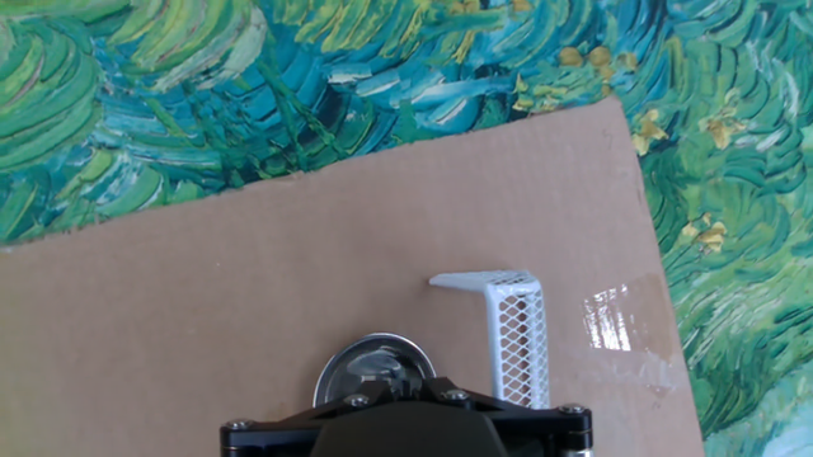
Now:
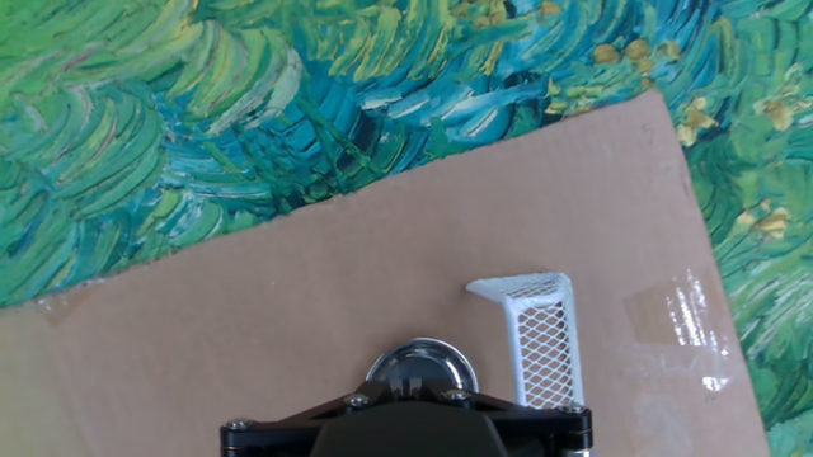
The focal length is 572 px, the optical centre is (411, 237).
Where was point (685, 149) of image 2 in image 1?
[639, 157]
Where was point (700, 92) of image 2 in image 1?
[653, 104]
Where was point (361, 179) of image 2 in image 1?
[323, 158]
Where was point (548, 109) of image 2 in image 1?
[515, 105]
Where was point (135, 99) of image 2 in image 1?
[68, 41]
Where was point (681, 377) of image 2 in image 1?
[630, 384]
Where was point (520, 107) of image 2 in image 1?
[489, 99]
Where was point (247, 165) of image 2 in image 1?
[195, 130]
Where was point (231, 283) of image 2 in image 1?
[169, 262]
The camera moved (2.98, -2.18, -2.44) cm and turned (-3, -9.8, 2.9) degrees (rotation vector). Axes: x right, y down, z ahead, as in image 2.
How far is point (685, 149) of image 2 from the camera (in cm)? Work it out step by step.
In image 1: (639, 157)
Lens distortion: small
With the camera's turn undone = (639, 157) rotated by (3, 9.8, -2.9) degrees = (759, 102)
Disparity in x = 759 − 685 = 74 px
Pixels from centre = 759 − 411 = 348 px
Depth = (focal length × move right − pixels from centre × move ahead) ÷ disparity = (572 × 2.98 − 348 × (-2.44)) ÷ 74 = (1704.56 − (-849.12)) ÷ 74 = 2553.68 ÷ 74 = 34.5 cm
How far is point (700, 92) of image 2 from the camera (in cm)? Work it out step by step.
In image 1: (653, 104)
Lens distortion: small
With the camera's turn undone = (653, 104) rotated by (3, 9.8, -2.9) degrees = (775, 42)
Disparity in x = 775 − 700 = 75 px
Pixels from centre = 775 − 411 = 364 px
Depth = (focal length × move right − pixels from centre × move ahead) ÷ disparity = (572 × 2.98 − 364 × (-2.44)) ÷ 75 = (1704.56 − (-888.16)) ÷ 75 = 2592.72 ÷ 75 = 34.6 cm
